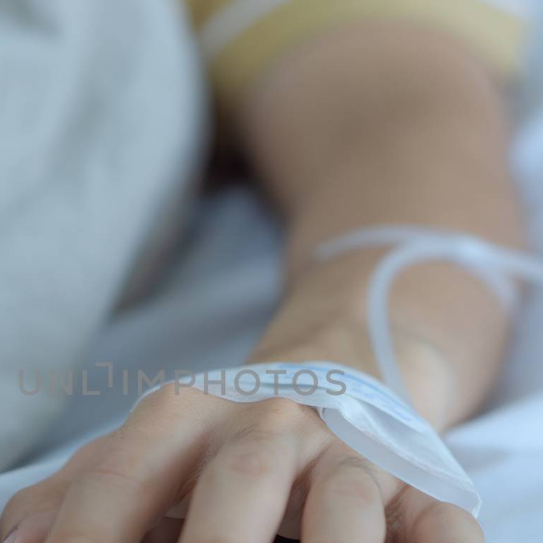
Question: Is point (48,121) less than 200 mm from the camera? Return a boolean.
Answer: false

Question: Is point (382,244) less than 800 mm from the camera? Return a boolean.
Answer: true

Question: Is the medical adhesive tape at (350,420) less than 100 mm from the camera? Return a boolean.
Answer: false

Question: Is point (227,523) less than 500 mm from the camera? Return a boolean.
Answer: true

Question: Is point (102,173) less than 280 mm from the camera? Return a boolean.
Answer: false

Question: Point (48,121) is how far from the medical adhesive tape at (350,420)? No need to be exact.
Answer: 15 cm

